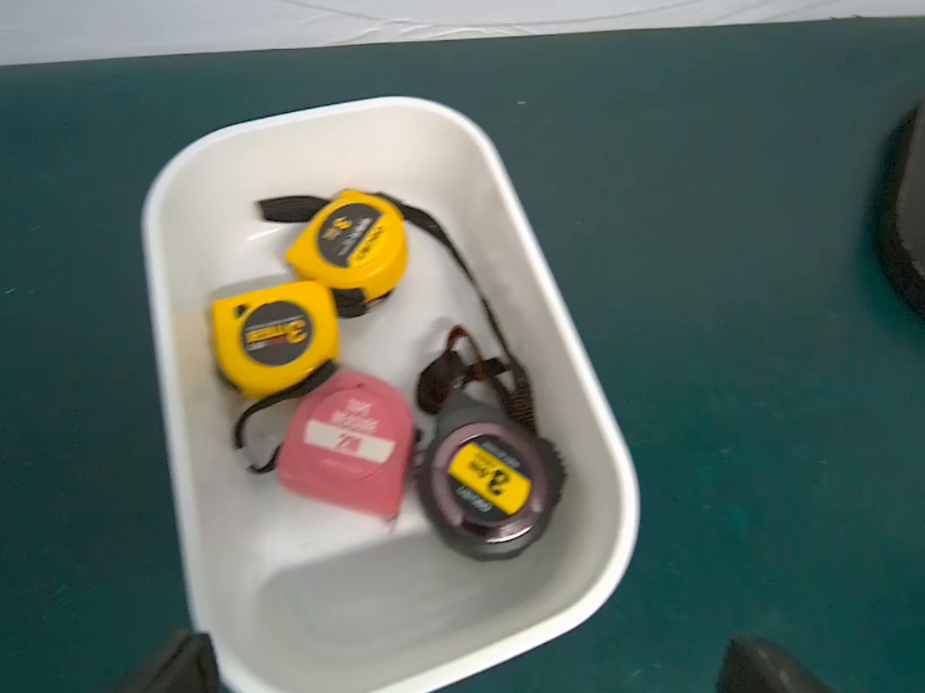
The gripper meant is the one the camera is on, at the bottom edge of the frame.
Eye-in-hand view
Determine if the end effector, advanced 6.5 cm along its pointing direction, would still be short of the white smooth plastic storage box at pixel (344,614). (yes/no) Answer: Yes
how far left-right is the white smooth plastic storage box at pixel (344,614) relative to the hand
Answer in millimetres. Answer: Left: 55 mm
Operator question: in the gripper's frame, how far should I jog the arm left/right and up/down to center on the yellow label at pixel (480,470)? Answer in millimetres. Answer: Right: 5 mm, down: 59 mm
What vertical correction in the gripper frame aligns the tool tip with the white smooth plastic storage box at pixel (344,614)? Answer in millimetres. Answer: Down: 114 mm
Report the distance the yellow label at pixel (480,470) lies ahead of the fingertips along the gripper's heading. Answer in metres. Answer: 0.129 m
